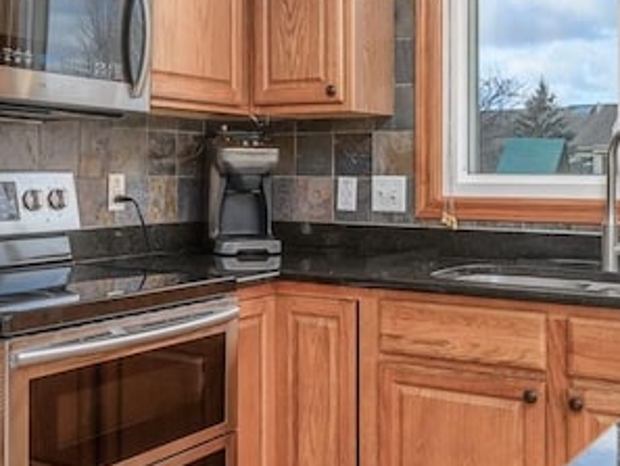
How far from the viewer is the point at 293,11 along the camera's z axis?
2893 millimetres

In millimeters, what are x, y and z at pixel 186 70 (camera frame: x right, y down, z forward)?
(-359, -473, 2699)

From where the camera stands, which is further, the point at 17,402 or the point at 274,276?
the point at 274,276

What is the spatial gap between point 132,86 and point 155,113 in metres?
0.60

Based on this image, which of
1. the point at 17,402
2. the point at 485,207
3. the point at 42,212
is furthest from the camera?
the point at 485,207

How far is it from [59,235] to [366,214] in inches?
42.8

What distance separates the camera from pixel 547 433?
2.33 meters

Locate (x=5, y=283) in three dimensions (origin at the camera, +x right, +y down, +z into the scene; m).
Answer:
(-0.69, 0.11, 2.09)

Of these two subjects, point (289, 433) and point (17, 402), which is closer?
point (17, 402)

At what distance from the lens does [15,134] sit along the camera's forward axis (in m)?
2.45

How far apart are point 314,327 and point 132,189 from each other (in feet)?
2.44

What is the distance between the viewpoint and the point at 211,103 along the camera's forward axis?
2.82 metres

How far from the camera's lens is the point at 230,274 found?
2408 mm

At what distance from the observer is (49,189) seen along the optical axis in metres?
2.50

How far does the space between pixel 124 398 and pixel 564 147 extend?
165cm

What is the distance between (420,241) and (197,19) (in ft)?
3.32

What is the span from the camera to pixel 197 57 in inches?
108

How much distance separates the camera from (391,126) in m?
3.12

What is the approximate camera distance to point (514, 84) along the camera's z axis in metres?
3.05

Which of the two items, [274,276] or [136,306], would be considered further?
[274,276]

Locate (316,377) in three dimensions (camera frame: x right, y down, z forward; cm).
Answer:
(1, 39, 259)

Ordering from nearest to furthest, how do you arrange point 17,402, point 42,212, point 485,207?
1. point 17,402
2. point 42,212
3. point 485,207

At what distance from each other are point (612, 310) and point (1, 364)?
1.37 m
